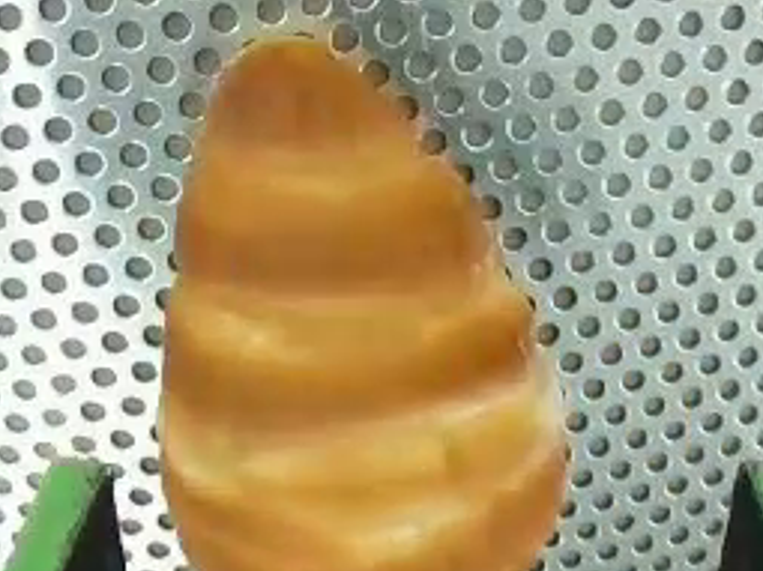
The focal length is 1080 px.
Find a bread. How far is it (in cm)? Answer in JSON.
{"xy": [366, 452], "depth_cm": 15.7}
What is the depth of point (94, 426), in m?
0.200
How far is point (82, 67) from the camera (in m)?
0.178
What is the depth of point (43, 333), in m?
0.193
